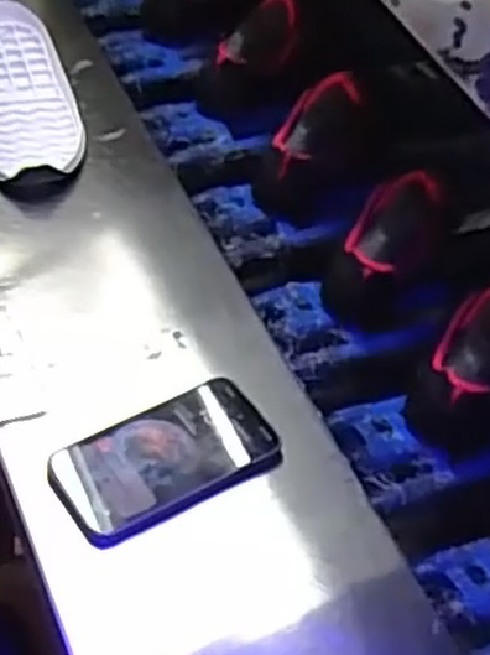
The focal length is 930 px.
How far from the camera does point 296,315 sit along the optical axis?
866 millimetres

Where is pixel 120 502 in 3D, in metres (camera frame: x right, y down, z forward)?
(-0.088, 0.123, 0.643)

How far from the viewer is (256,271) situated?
92.3 cm

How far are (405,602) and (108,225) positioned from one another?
43.5 cm

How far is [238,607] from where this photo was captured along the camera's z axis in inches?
50.01

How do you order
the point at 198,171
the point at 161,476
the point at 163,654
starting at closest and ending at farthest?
the point at 161,476, the point at 198,171, the point at 163,654

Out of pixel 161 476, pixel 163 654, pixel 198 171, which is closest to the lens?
pixel 161 476

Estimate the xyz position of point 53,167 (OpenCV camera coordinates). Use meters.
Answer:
(-0.175, -0.143, 0.862)

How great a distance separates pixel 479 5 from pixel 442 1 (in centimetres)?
4.2

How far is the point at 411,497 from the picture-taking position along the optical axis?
2.483 feet

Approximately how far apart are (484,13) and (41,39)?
47.1 centimetres

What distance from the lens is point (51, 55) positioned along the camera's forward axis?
1.008m

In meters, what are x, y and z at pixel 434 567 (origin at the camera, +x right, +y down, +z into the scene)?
(0.141, 0.180, 0.697)

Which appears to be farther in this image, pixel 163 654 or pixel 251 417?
pixel 163 654

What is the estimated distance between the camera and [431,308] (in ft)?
2.911

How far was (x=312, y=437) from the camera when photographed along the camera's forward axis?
72.3cm

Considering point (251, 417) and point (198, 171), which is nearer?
point (251, 417)

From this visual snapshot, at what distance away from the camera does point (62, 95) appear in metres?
0.975

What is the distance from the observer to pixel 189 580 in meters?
1.286

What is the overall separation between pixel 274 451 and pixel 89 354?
0.561 feet

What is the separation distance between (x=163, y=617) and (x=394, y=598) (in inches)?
28.02

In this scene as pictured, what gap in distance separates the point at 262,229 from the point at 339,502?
34.7 centimetres
